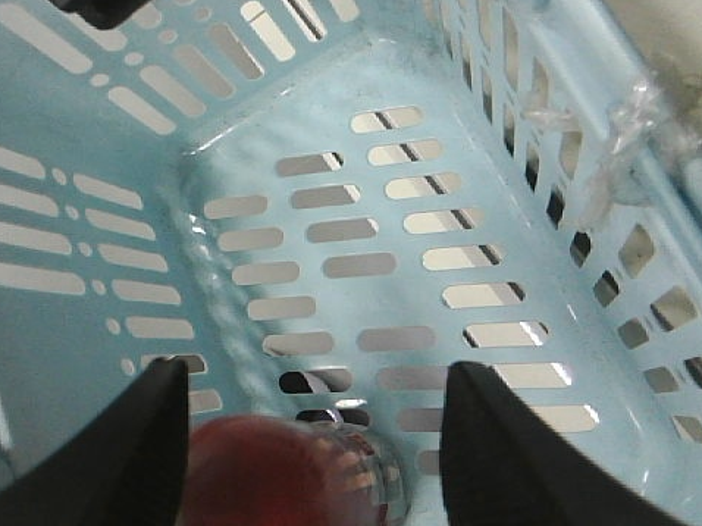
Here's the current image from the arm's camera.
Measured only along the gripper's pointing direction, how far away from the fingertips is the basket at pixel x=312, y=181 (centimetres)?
23.5

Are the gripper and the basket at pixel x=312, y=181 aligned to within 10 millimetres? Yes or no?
No.

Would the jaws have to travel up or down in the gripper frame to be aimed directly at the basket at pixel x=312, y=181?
down

